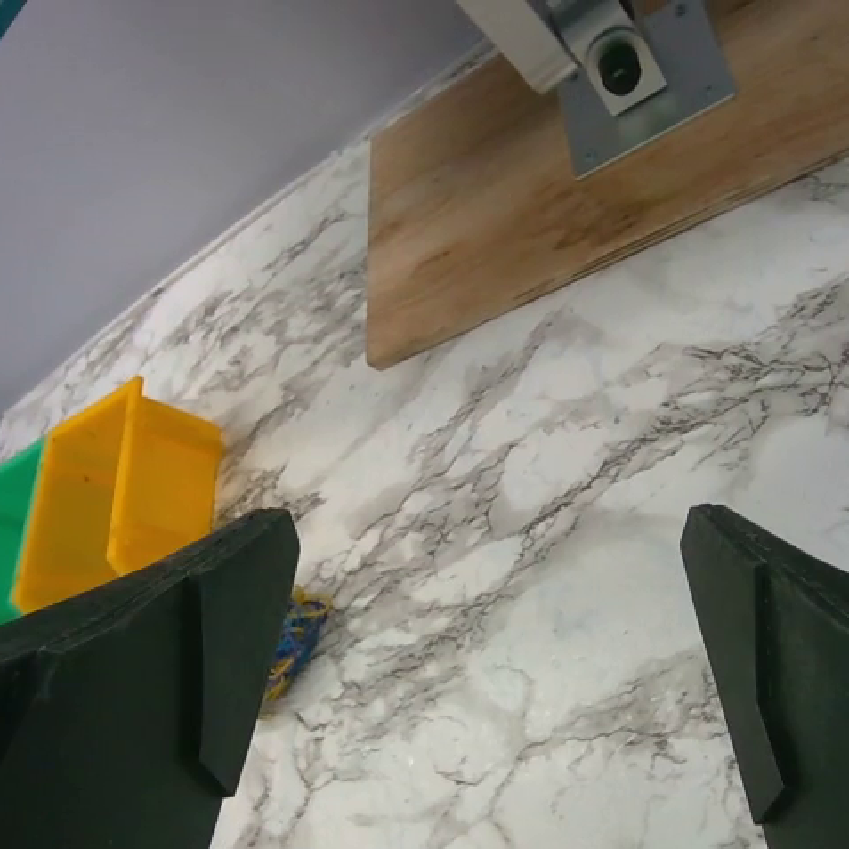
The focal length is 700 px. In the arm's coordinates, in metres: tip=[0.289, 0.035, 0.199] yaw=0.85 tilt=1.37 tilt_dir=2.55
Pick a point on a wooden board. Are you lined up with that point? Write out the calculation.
Wooden board: pixel (485, 223)
Going straight down, the gripper lands at: (750, 644)
Error right in the picture: about -0.122 m
Error up in the picture: about 0.276 m
Picture right, in the arm's axes = (cos(yaw), sin(yaw)) = (cos(0.85), sin(0.85)) = (0.660, 0.751)
Picture up, in the arm's axes = (-sin(yaw), cos(yaw)) = (-0.751, 0.660)
Move = error right * picture right + error up * picture up = -0.122 * (0.660, 0.751) + 0.276 * (-0.751, 0.660) = (-0.288, 0.091) m
Target = tip + move = (0.289, 0.035) + (-0.288, 0.091) = (0.001, 0.126) m
Length of the move = sqrt((-0.288)^2 + 0.091^2) = 0.302 m
Lined up (within 0.02 m)? 0.302 >= 0.02, so no
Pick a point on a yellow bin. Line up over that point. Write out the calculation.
Yellow bin: pixel (129, 470)
Going straight down, the gripper lands at: (750, 644)
Error right in the picture: about -0.377 m
Error up in the picture: about 0.141 m
Picture right, in the arm's axes = (cos(yaw), sin(yaw)) = (cos(0.85), sin(0.85)) = (0.660, 0.751)
Picture up, in the arm's axes = (-sin(yaw), cos(yaw)) = (-0.751, 0.660)
Move = error right * picture right + error up * picture up = -0.377 * (0.660, 0.751) + 0.141 * (-0.751, 0.660) = (-0.355, -0.190) m
Target = tip + move = (0.289, 0.035) + (-0.355, -0.190) = (-0.066, -0.155) m
Length of the move = sqrt((-0.355)^2 + (-0.190)^2) = 0.403 m
Lined up before the move (within 0.02 m)? 0.403 >= 0.02, so no
